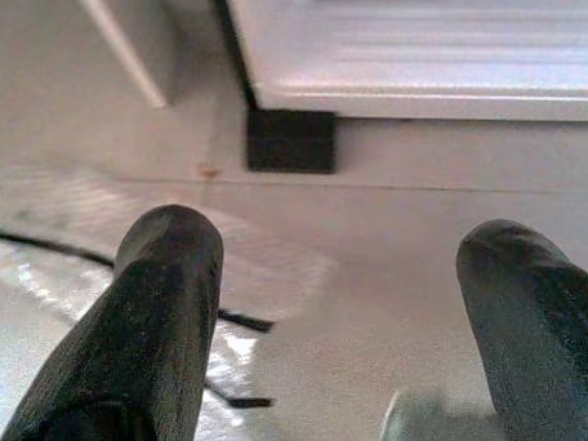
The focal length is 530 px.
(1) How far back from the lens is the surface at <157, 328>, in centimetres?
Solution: Close to 6.6 cm.
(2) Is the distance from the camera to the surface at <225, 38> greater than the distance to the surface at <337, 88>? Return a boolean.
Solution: False
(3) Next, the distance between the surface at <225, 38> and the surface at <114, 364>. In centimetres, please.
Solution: Estimated: 51.0 cm.
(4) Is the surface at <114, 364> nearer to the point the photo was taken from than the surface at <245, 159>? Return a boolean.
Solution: True
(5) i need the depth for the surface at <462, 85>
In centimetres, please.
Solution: Close to 59.2 cm.
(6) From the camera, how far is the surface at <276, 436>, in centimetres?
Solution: The camera is 55.2 cm from the surface at <276, 436>.
